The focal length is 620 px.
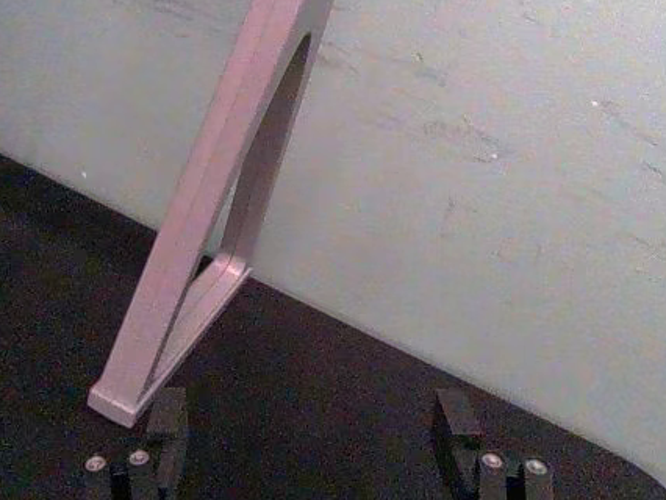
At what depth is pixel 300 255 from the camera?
443 millimetres

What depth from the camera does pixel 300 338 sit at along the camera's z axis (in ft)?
1.362

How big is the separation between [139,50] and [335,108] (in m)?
0.144

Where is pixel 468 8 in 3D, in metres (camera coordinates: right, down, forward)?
(0.079, -0.142, 0.360)

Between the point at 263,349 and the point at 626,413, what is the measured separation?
0.831 ft

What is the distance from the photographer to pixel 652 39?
0.350 meters

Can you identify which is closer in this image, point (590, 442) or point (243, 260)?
point (243, 260)

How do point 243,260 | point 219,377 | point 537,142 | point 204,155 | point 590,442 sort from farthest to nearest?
point 590,442, point 243,260, point 537,142, point 219,377, point 204,155

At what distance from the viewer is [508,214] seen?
0.405m

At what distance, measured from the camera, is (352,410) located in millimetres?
377

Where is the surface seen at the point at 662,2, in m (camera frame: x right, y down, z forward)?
(0.179, -0.136, 0.342)

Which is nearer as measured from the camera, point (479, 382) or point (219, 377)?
point (219, 377)

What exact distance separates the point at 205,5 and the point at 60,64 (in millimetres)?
123

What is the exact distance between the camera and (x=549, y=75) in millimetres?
367

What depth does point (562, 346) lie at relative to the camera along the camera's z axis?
43.2cm

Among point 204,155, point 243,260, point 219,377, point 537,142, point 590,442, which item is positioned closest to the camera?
point 204,155

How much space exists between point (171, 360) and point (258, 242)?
0.136 m

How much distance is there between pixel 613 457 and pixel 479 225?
187 millimetres

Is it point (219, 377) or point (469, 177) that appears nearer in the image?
point (219, 377)

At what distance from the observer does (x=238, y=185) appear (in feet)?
1.252

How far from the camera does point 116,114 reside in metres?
0.433

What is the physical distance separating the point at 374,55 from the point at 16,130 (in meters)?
0.283

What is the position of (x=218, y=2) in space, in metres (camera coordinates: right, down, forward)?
(-0.075, -0.162, 0.389)
